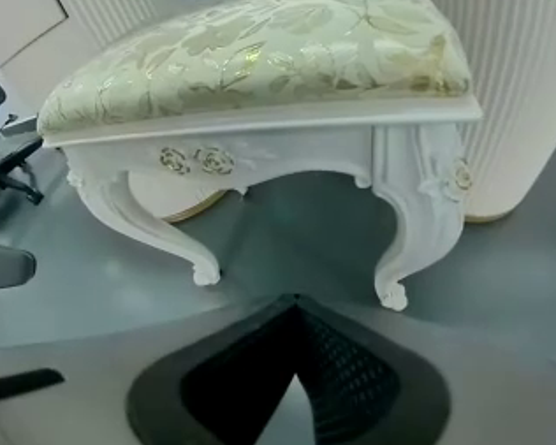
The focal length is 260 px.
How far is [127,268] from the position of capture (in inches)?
22.85

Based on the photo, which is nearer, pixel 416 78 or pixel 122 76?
pixel 416 78

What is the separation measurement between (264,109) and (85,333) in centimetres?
64.2

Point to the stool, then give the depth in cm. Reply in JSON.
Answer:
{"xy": [278, 50], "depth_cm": 12.4}

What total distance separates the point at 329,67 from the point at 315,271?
38.6 cm

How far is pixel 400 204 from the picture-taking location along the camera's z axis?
0.582 feet

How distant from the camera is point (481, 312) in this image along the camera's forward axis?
0.36m

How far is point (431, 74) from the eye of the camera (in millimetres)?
106

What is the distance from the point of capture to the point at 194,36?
162 mm

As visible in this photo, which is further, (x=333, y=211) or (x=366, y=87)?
(x=333, y=211)

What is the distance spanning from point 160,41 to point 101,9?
36.5cm

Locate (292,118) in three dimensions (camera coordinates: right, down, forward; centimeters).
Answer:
(0.8, -5.5, 13.3)

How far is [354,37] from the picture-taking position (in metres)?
0.11

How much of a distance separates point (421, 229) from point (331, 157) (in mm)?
100

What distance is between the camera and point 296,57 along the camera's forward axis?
0.395 ft

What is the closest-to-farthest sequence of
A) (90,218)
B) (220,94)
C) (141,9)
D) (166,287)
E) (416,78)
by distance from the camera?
1. (416,78)
2. (220,94)
3. (141,9)
4. (166,287)
5. (90,218)

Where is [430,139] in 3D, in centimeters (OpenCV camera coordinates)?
(8.6, -4.4, 13.0)

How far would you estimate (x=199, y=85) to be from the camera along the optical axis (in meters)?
0.14
